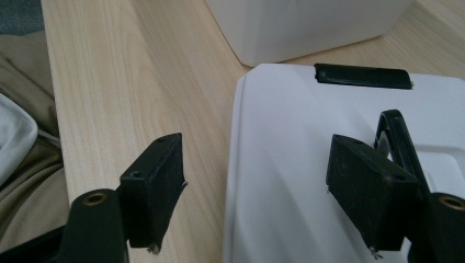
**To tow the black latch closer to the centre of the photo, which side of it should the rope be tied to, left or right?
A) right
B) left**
B

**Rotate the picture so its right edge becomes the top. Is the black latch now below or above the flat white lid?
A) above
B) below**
A

